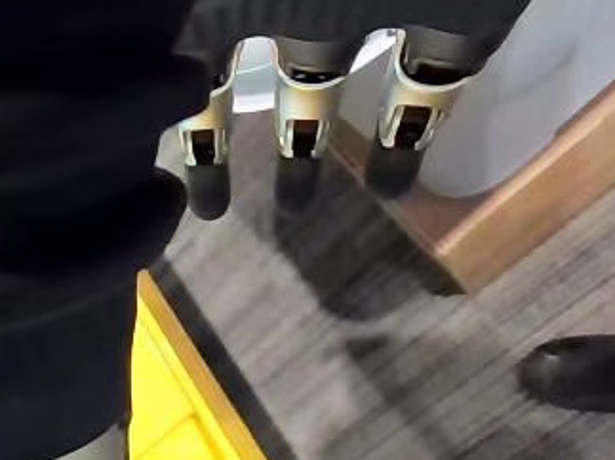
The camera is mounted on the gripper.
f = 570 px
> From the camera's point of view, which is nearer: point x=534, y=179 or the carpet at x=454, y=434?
point x=534, y=179
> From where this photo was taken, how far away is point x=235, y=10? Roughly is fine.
3 in
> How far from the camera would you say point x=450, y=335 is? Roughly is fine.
25 in
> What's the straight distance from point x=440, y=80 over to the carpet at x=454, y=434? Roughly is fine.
21 in
